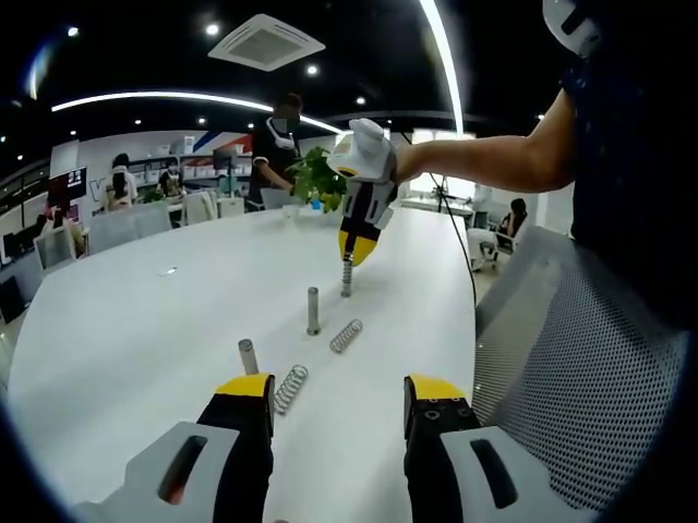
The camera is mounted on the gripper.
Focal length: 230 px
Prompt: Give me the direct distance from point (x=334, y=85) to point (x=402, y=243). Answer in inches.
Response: 156.4 inches.

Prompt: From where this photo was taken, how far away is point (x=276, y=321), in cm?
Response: 29.0 centimetres.

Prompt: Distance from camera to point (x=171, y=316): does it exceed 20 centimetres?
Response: Yep.

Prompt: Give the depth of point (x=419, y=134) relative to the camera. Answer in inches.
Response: 166.0 inches.

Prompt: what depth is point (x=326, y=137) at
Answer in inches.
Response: 200.6 inches.

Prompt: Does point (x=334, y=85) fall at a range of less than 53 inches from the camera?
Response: Nope.

